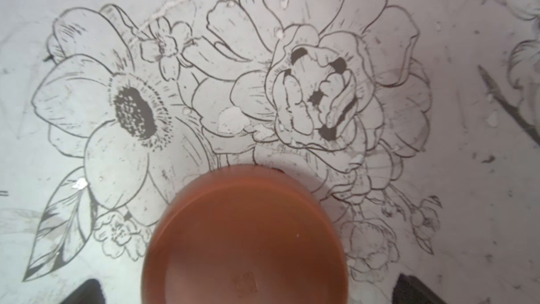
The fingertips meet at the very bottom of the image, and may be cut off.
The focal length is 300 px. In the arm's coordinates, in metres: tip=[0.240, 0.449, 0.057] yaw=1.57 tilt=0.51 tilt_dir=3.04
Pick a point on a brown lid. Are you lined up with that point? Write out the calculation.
Brown lid: pixel (244, 281)
Where the gripper would land: (248, 267)
Error right in the picture ≈ -0.001 m
Error up in the picture ≈ -0.005 m
Picture right, in the arm's axes = (cos(yaw), sin(yaw)) = (cos(1.57), sin(1.57)) = (0.001, 1.000)
Picture up, in the arm's axes = (-sin(yaw), cos(yaw)) = (-1.000, 0.001)
Move = error right × picture right + error up × picture up = -0.001 × (0.001, 1.000) + (-0.005) × (-1.000, 0.001) = (0.005, -0.001) m
New position = tip + move = (0.240, 0.449) + (0.005, -0.001) = (0.245, 0.448) m
Distance to move = √(0.005² + (-0.001)²) = 0.005 m
Lined up (within 0.02 m)? 0.005 < 0.02, so yes
